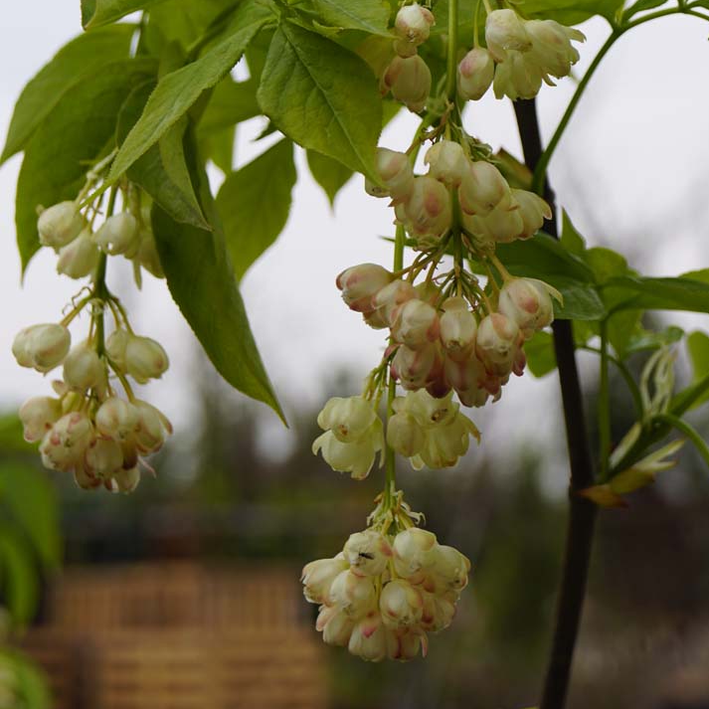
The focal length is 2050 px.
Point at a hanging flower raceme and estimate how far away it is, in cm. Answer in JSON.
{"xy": [96, 359], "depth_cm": 55.4}
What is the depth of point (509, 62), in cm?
48.4
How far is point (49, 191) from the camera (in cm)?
57.9
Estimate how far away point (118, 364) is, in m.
0.56
